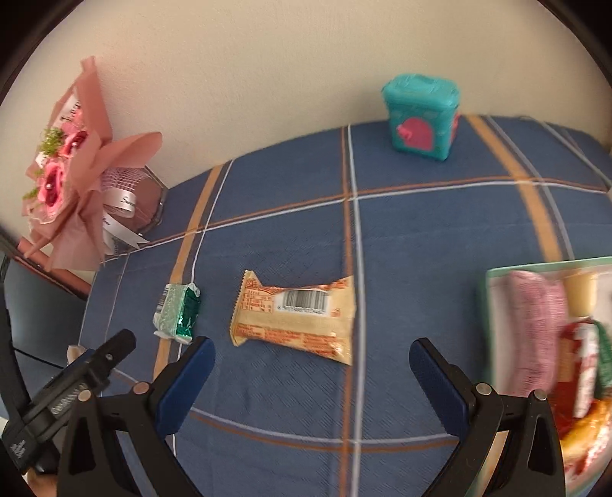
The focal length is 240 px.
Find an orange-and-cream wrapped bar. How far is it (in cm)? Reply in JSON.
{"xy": [297, 315], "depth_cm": 16.5}
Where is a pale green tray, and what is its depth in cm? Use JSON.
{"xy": [487, 306], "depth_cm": 13.0}
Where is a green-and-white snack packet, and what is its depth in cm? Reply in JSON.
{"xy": [176, 309], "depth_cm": 22.0}
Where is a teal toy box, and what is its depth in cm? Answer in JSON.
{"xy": [420, 119], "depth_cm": 18.6}
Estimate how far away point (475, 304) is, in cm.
15.0
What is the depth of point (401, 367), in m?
0.154
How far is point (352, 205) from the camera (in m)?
0.228
